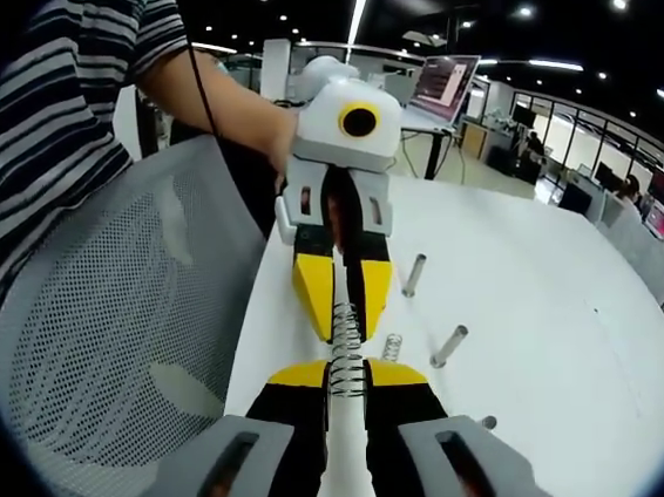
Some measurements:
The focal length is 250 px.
[INFO] sensor-to-pixel column 244, row 311 distance: 0.301 m.
[INFO] point-to-point distance pixel column 237, row 92–pixel column 237, row 116: 0.036 m.
[INFO] estimated 3D distance, pixel column 544, row 188 to pixel column 319, row 158: 6.210 m.
[INFO] pixel column 237, row 92 vs pixel column 151, row 254 nearer: Pixel column 151, row 254.
